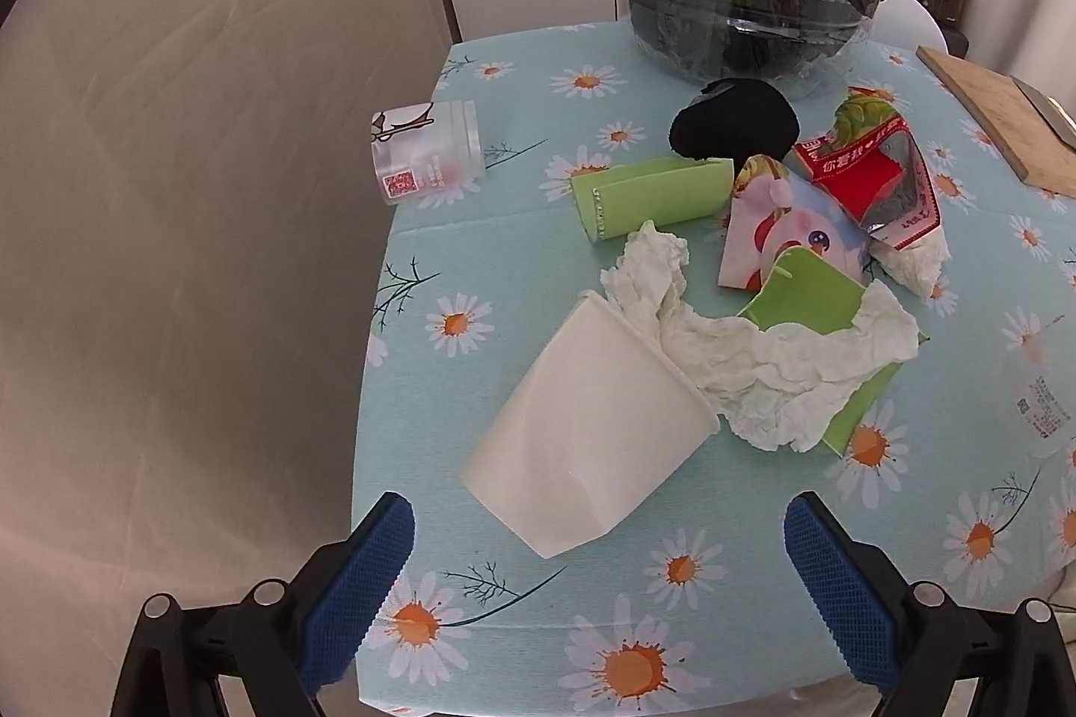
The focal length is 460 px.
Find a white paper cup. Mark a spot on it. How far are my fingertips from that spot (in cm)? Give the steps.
Where the fingertips would meet: at (595, 487), depth: about 13.1 cm
White paper cup: at (604, 416), depth: about 17.1 cm
Ahead = object depth - fingertip depth = 17.1 - 13.1 = 4.0 cm
Right of the fingertips: about 0.3 cm
Down from the fingertips: about -1.7 cm
Distance = sqrt(ahead^2 + right^2 + down^2) = sqrt(4.0^2 + 0.3^2 + (-1.7)^2) = 4.4 cm
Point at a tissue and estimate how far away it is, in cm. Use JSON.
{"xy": [778, 382], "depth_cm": 19.5}
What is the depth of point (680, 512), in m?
0.203
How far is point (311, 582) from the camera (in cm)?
6.8
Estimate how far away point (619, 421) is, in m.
0.171
